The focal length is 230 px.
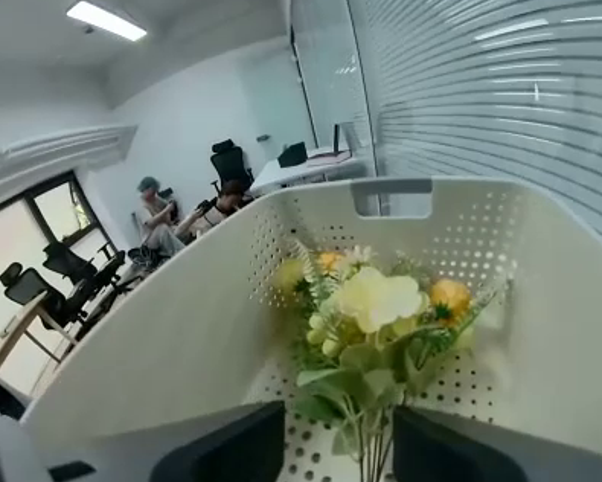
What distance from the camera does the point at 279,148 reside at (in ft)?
12.564

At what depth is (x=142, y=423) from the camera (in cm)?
10.5

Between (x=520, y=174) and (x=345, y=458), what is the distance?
0.433 m

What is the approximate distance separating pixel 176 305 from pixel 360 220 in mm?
171

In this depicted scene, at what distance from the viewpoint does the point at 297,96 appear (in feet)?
11.540

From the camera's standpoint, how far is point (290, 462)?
12.3cm

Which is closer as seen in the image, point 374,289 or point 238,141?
point 374,289

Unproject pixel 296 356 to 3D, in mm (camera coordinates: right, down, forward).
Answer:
(-7, 114, 211)

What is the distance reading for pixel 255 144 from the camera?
380.1cm

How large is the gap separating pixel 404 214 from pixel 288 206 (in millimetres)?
701

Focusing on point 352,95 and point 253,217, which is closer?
point 253,217

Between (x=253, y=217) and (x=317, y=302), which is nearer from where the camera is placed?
(x=317, y=302)

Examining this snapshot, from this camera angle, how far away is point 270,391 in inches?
7.33

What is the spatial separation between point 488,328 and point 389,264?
11.9 centimetres

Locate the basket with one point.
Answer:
(598, 366)

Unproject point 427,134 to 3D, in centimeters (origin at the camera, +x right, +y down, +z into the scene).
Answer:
(30.3, -28.2, 52.2)

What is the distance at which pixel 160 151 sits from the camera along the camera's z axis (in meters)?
3.800

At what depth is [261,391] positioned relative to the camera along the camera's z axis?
7.44 inches
